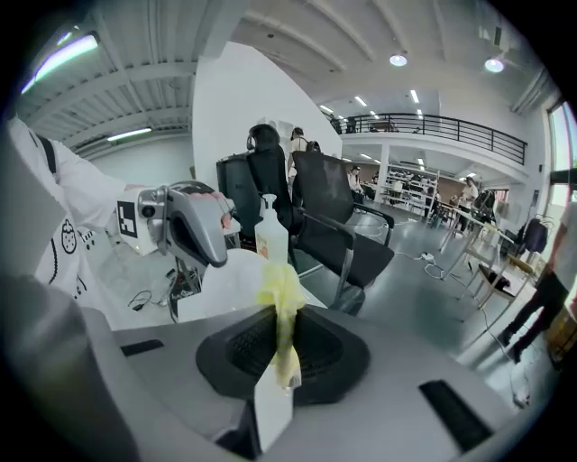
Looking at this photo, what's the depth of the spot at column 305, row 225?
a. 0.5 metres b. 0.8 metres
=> b
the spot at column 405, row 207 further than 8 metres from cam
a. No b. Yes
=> a
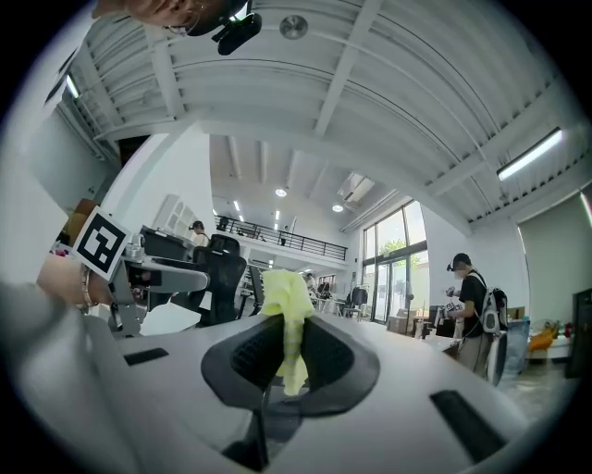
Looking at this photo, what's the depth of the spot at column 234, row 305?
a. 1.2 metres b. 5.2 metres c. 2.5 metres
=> a
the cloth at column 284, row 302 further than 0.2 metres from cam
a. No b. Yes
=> a
